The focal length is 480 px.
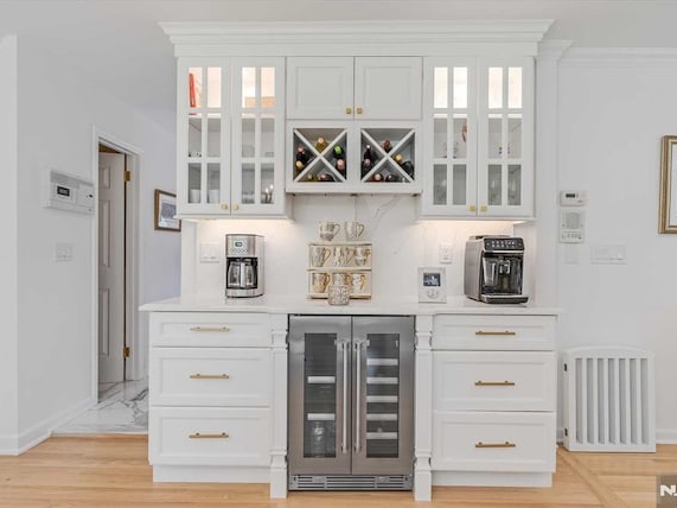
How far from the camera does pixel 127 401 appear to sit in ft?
12.4

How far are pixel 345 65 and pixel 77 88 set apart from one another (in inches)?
81.3

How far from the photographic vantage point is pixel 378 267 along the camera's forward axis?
302 cm

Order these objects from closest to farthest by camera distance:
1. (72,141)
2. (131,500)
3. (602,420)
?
(131,500) < (602,420) < (72,141)

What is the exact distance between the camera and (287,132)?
2709 mm

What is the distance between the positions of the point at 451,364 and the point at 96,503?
1.85 metres

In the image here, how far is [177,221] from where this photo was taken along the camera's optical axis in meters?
5.20

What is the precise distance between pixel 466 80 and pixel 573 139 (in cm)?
88

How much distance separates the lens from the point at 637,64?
296cm

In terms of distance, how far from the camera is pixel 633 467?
265 cm

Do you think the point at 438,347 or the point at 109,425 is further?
the point at 109,425

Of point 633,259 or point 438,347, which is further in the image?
point 633,259

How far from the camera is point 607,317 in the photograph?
299 cm

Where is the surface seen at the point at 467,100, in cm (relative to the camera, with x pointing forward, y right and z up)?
(265, 72, 86)

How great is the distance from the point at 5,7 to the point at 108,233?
2042 millimetres

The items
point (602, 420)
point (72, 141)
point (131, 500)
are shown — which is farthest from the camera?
point (72, 141)

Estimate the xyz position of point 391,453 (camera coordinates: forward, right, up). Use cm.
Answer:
(243, 27, -102)

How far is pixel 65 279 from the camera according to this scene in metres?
3.32

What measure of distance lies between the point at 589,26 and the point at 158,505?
3.38m

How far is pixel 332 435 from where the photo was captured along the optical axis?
8.00 feet

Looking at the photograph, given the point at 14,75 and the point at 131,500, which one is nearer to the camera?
the point at 131,500

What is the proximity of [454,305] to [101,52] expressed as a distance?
2.73 meters

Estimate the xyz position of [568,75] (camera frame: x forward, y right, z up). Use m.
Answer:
(3.00, 1.46, 1.13)
